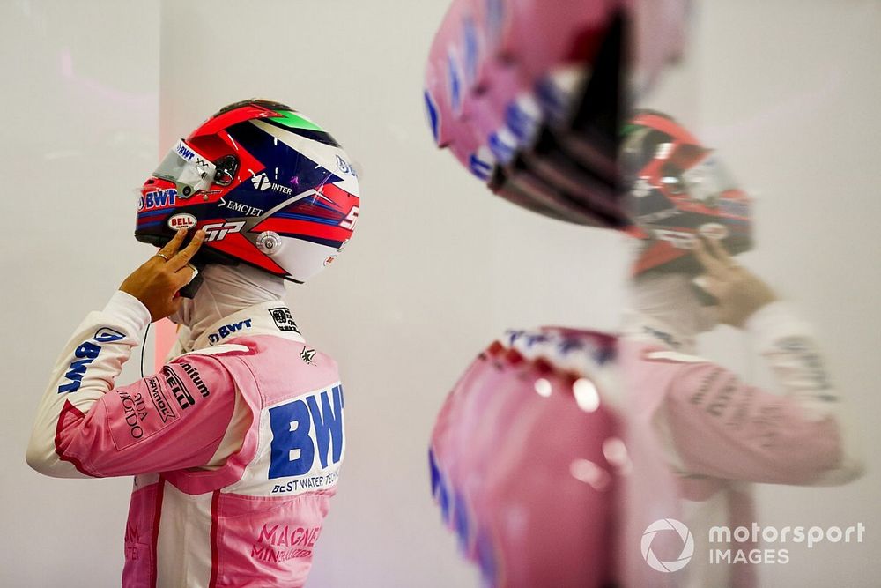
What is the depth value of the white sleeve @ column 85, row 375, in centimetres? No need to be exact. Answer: Roughly 170 centimetres.
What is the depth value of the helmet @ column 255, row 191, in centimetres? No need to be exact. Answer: Roughly 179 centimetres.
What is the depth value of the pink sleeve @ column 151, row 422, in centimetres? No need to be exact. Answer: Roughly 165 centimetres.
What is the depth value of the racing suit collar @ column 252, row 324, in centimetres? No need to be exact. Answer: Roughly 183 centimetres.
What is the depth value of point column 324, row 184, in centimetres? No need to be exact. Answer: Roughly 182 centimetres.
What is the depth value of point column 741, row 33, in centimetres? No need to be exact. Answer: Roughly 93 centimetres.
